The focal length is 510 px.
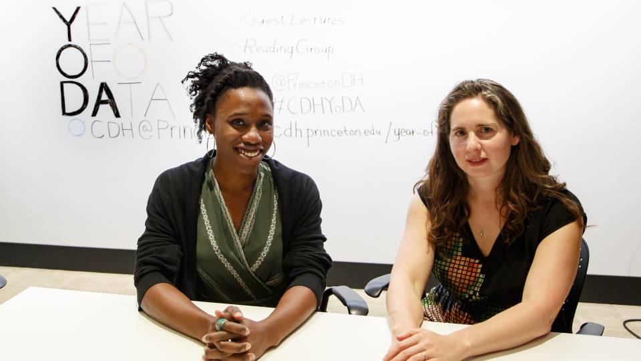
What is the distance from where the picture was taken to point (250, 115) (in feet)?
5.51

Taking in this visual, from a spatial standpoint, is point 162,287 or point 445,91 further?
point 445,91

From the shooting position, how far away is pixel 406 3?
10.3ft

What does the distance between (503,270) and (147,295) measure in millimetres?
1102

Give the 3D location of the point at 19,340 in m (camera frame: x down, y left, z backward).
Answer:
(0.42, 0.80, -1.35)

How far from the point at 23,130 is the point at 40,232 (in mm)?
770

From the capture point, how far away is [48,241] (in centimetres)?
384

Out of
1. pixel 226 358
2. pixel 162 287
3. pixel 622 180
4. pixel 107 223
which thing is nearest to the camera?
pixel 226 358

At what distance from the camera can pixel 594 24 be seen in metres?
2.99

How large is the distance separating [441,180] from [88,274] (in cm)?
305

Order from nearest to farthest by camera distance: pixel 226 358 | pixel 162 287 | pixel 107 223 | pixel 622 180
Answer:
pixel 226 358 < pixel 162 287 < pixel 622 180 < pixel 107 223

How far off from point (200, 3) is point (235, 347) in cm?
267

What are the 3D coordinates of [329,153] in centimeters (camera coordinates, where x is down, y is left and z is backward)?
(-18, -6, -337)

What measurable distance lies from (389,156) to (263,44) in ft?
3.59

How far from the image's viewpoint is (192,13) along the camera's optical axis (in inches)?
132

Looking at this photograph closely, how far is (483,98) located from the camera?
1568 mm

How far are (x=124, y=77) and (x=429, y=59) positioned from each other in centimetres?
205

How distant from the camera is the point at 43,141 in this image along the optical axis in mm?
3691

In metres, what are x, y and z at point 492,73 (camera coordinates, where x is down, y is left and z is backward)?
(-0.66, -1.06, -3.13)

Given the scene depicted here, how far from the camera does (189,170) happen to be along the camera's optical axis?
5.83 feet

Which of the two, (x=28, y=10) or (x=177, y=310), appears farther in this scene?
(x=28, y=10)

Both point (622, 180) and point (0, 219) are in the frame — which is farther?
point (0, 219)

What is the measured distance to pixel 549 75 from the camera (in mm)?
3072
